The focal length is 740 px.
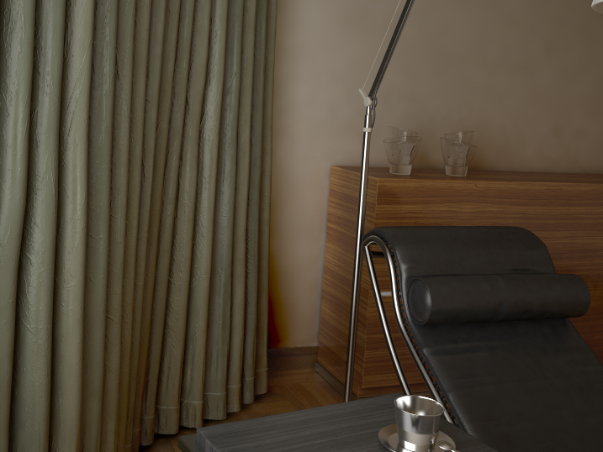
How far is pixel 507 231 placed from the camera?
2.46 m

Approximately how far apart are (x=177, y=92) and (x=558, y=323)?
137 centimetres

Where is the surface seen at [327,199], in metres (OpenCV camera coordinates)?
(0.11, -0.12, 3.24)

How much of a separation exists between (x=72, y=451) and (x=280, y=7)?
74.1 inches

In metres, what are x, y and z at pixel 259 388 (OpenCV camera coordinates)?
(-0.17, 0.62, 2.97)

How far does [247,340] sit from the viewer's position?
112 inches

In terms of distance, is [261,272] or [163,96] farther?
[261,272]

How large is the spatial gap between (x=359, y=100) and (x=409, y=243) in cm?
112

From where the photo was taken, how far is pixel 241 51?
2.59 meters

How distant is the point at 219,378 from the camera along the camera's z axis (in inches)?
106

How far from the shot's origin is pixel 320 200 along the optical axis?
3.23 meters

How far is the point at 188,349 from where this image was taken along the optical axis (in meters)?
2.61

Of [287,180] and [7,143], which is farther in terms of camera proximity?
[287,180]

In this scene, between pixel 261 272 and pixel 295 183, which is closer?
pixel 261 272

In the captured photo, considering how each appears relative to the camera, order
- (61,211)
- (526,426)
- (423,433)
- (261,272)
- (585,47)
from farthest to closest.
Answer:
(585,47) > (261,272) > (526,426) > (61,211) > (423,433)

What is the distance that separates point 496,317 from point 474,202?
90 centimetres

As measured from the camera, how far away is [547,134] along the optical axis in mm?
3637

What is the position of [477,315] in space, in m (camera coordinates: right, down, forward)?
(0.49, 0.25, 2.15)

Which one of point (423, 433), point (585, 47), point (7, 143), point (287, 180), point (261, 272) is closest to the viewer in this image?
point (423, 433)

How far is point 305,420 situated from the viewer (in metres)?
1.60

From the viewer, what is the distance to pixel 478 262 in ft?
7.60

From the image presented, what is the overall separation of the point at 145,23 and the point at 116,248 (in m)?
0.62

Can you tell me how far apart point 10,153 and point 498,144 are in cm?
250
